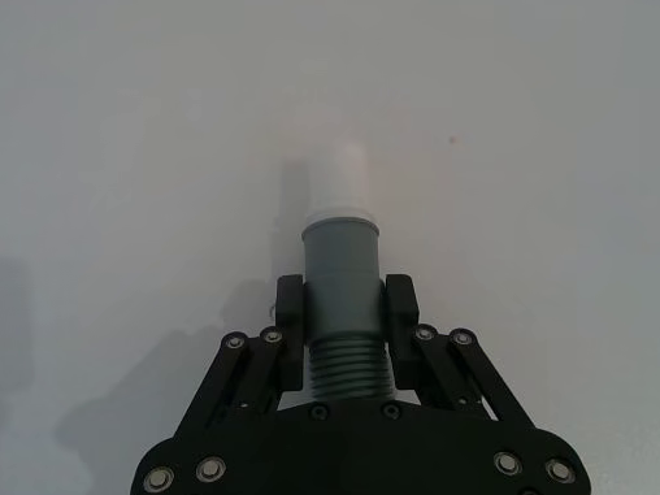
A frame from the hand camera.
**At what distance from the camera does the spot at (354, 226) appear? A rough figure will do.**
around 16 cm

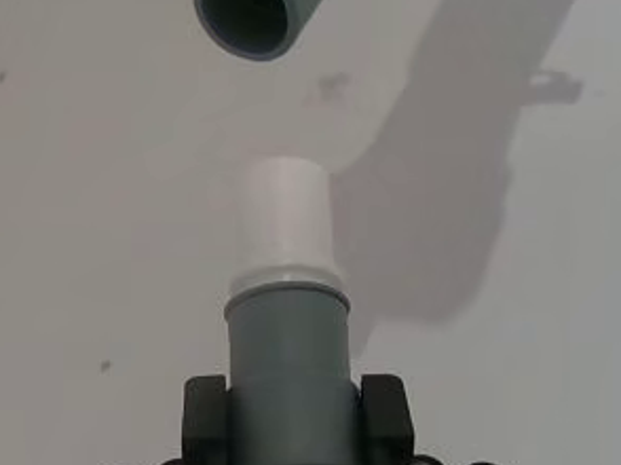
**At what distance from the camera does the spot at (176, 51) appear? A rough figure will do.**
around 45 cm

